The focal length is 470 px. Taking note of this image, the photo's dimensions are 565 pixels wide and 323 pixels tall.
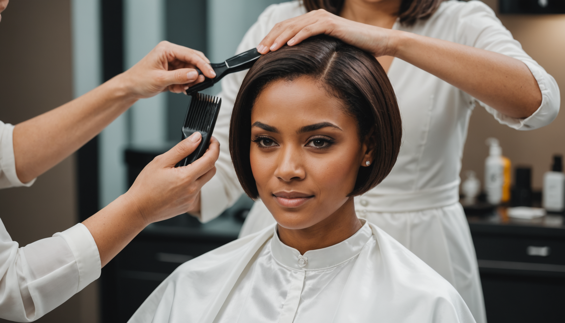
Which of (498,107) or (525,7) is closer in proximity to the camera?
(498,107)

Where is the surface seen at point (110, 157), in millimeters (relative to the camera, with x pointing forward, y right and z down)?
(3004, -1091, -24)

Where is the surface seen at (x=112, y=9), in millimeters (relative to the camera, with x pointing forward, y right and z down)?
(2979, -1070, -955)

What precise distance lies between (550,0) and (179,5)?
2235 mm

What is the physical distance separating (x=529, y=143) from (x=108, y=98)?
237 centimetres

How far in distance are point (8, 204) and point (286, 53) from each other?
2.37 meters

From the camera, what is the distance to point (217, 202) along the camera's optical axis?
58.7 inches

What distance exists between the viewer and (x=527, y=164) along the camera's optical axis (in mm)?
2768

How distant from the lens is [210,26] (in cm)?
321

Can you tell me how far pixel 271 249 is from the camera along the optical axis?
4.23ft

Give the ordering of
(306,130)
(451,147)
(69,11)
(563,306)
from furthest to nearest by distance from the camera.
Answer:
(69,11) → (563,306) → (451,147) → (306,130)

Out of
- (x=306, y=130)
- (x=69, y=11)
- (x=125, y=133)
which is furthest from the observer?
(x=125, y=133)

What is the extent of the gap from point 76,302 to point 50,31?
5.12ft

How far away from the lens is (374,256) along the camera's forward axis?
3.89ft

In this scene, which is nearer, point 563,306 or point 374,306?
point 374,306

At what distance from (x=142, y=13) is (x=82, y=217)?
1445mm

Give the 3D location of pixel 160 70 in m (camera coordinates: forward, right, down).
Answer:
(1.27, -0.33, -0.24)

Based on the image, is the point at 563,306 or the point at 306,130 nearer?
the point at 306,130

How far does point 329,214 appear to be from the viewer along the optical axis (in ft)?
3.66

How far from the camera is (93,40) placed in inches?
109

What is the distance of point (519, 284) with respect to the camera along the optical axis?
2.22m

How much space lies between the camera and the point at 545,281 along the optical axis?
7.21 ft

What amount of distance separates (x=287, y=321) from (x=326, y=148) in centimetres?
41
